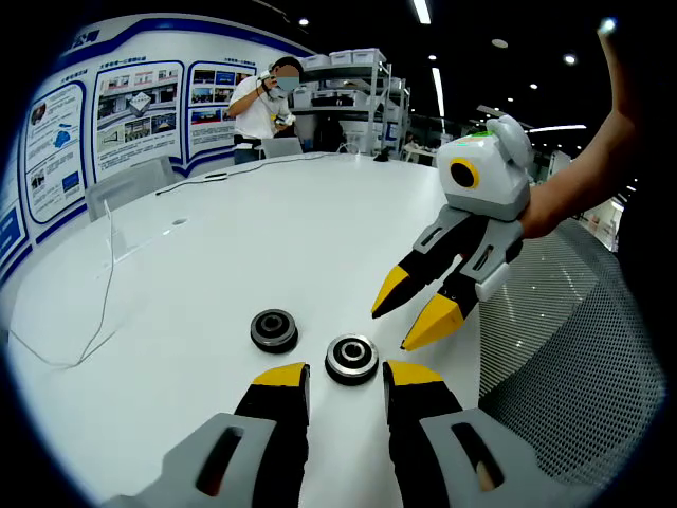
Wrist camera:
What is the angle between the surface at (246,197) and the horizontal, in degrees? 0
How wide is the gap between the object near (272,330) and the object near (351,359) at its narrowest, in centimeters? 3.4
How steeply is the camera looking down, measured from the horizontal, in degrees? 31
